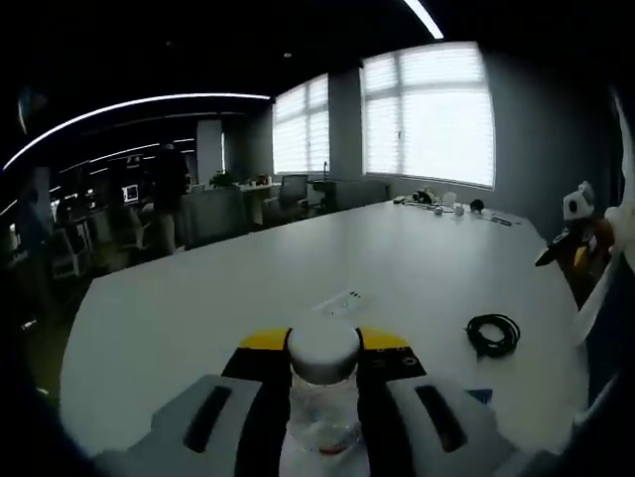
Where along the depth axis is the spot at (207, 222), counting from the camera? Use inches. 50.1
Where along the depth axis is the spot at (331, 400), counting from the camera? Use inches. 7.9
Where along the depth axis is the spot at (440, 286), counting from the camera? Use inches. 17.0
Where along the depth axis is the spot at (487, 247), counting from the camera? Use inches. 24.5
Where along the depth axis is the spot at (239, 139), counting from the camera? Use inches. 207.8
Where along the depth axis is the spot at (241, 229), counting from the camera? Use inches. 55.2
